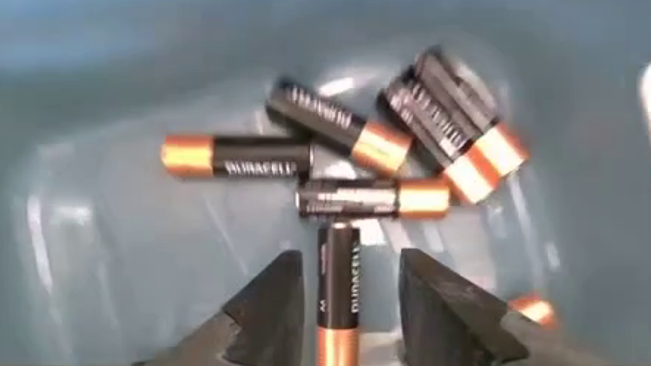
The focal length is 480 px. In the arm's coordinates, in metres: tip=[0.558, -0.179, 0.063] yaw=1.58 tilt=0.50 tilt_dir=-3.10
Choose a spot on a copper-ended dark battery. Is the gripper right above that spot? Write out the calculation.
Copper-ended dark battery: pixel (337, 297)
Spot straight below the gripper: (336, 268)
Error right in the picture: about 0.000 m
Error up in the picture: about -0.009 m
Picture right, in the arm's axes = (cos(yaw), sin(yaw)) = (cos(1.58), sin(1.58)) = (-0.009, 1.000)
Picture up, in the arm's axes = (-sin(yaw), cos(yaw)) = (-1.000, -0.009)
Move = error right * picture right + error up * picture up = 0.000 * (-0.009, 1.000) + (-0.009) * (-1.000, -0.009) = (0.009, 0.000) m
New position = tip + move = (0.558, -0.179) + (0.009, 0.000) = (0.567, -0.179) m
Distance to move = sqrt(0.009^2 + 0.000^2) = 0.009 m
Lined up (within 0.02 m)? 0.009 < 0.02, so yes
